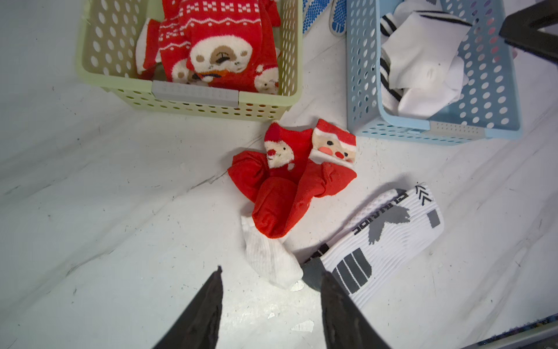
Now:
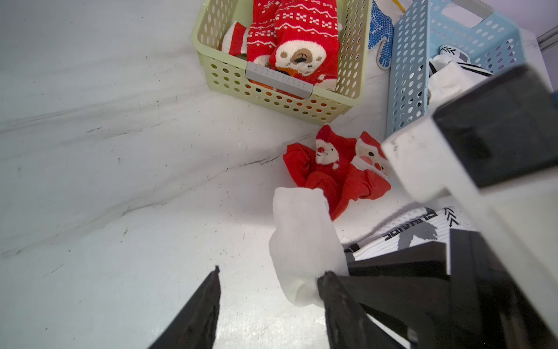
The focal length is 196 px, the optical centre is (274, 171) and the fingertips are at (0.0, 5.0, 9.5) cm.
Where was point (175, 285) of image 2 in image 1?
[140, 332]
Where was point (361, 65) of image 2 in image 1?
[296, 49]
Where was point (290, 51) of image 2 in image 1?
[206, 53]
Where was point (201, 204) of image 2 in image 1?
[152, 242]
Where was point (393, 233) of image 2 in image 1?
[362, 225]
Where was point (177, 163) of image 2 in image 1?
[116, 204]
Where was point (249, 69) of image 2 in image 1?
[156, 91]
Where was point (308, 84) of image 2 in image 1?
[233, 91]
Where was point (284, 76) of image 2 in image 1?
[202, 88]
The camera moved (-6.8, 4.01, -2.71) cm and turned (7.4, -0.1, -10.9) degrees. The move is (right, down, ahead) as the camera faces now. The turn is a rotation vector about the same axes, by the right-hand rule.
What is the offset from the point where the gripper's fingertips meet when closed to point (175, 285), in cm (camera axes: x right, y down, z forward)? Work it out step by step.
In image 1: (140, 332)
Lens distortion: small
Without the rotation = (140, 332) rotated by (-7.4, 0.1, 10.9) degrees = (91, 346)
Disparity in x = 91 - 175 = -84 px
Pixels from centre = 91 - 274 = -183 px
Depth = (focal length · move right - pixels from centre · move ahead) / disparity = (196 · (-6.8) - (-183) · (-2.71)) / (-84) = (-1332.8 - 495.93) / (-84) = -1828.73 / (-84) = 21.8 cm
Right of the camera ≈ -11.0 cm
Down from the camera ≈ 11.9 cm
From the fingertips = (right, down, depth) - fingertips = (-11.0, 11.9, 21.8) - (0.0, 5.0, 9.5) = (-11.0, 6.9, 12.3) cm
Between the fingers? no
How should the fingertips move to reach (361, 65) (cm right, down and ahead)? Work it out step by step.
In image 1: (296, 49)
Lens distortion: small
Without the rotation = (296, 49) rotated by (-7.4, 0.1, 10.9) degrees = (314, 87)
Disparity in x = 314 - 361 = -47 px
Pixels from centre = 314 - 274 = 40 px
Depth = (focal length · move right - pixels from centre · move ahead) / disparity = (196 · (-6.8) - 40 · (-2.71)) / (-47) = (-1332.8 - (-108.4)) / (-47) = -1224.4 / (-47) = 26.1 cm
Right of the camera ≈ 11.5 cm
Down from the camera ≈ -13.3 cm
From the fingertips = (right, down, depth) - fingertips = (11.5, -13.3, 26.1) - (0.0, 5.0, 9.5) = (11.5, -18.3, 16.6) cm
Between the fingers? no
